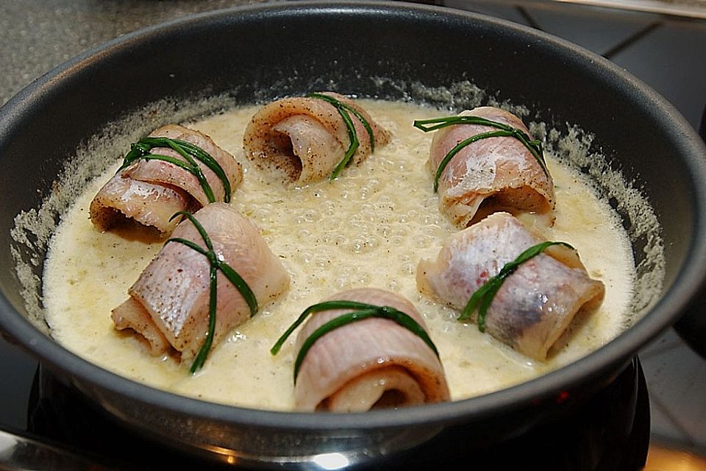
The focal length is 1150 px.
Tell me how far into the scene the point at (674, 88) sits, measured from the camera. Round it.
21 inches.

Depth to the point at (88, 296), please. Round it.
17 inches.

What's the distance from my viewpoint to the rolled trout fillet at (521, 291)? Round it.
16 inches.

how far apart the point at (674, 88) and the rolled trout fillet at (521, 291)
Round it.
8 inches.

